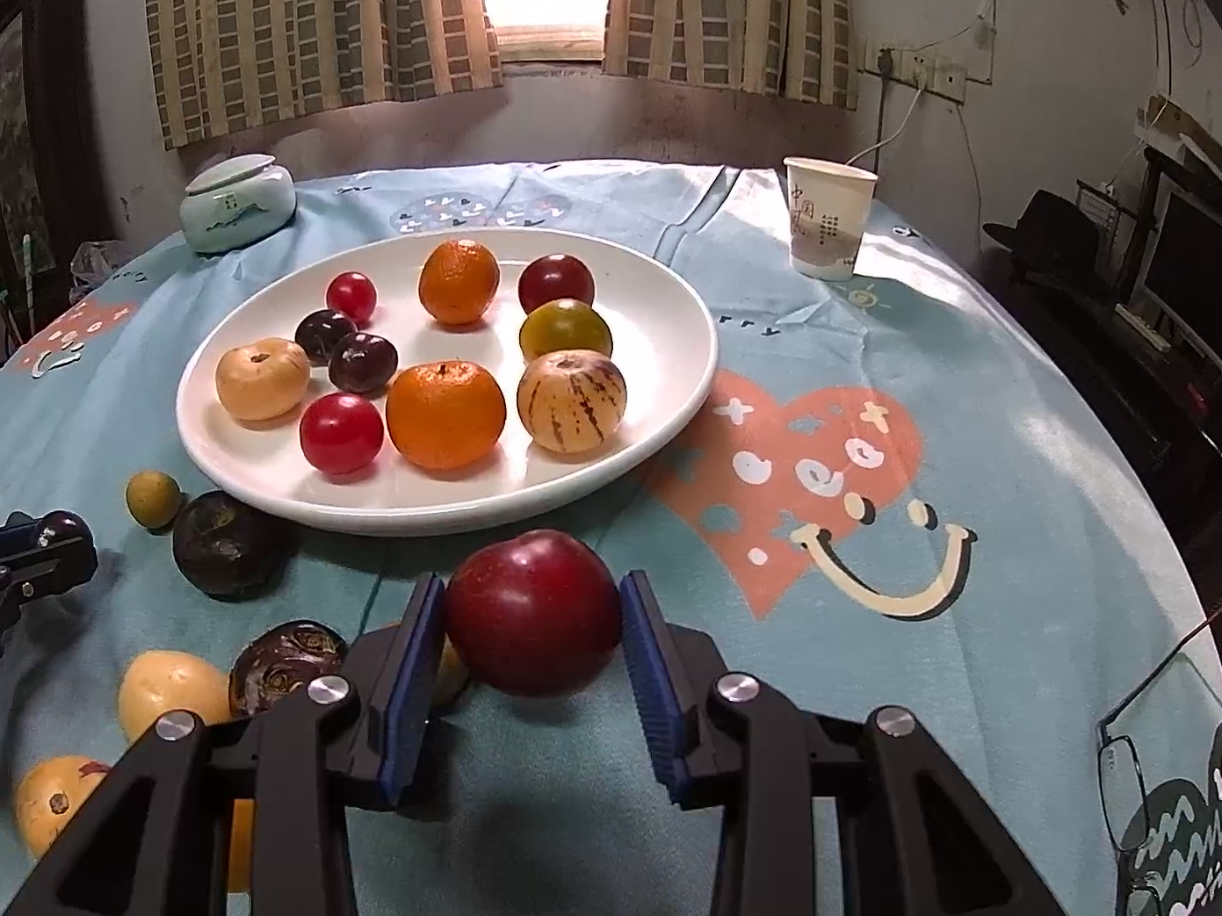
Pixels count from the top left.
Question: Seen by the camera, which item is not farther left, the red plum or the paper cup?
Answer: the paper cup

Question: Is the sign of range_to(the red plum) minus range_to(the paper cup) positive or negative?
Answer: negative

Question: Which of the striped pepino melon or the paper cup could the wrist camera touch with a longer straight move?
Answer: the paper cup

Question: In this photo, which edge of the paper cup faces toward the red plum: right or left?
Answer: left

